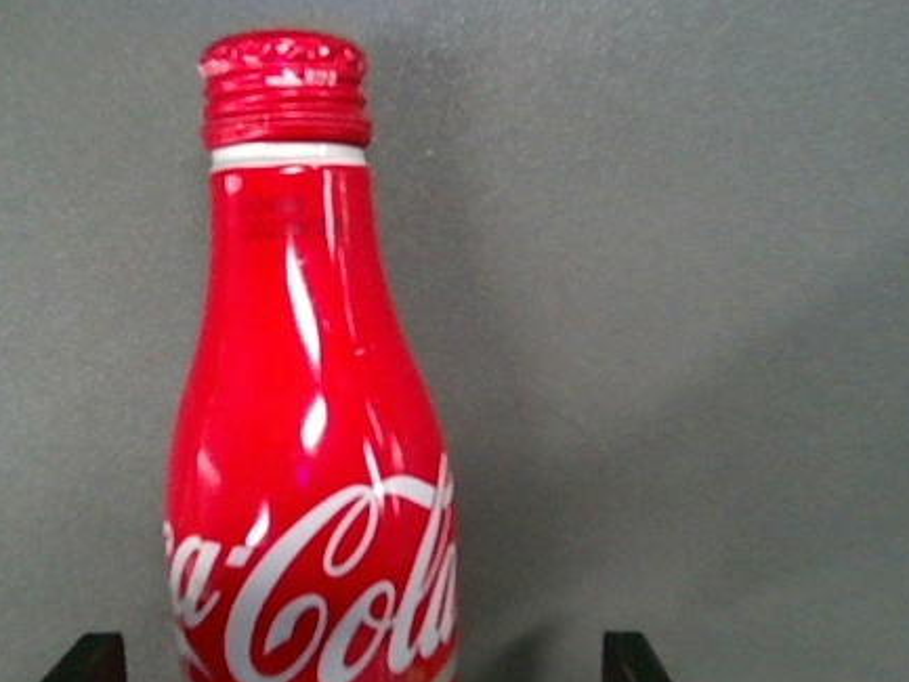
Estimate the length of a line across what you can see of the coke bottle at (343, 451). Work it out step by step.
Actual size ≈ 4.4 cm
Opposite edges: (172, 457), (444, 448)
Size in the image = sqrt((444 - 172)^2 + (457 - 448)^2) = 272 px
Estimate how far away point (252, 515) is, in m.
0.119
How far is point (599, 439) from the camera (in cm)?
17.4
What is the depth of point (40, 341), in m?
0.169
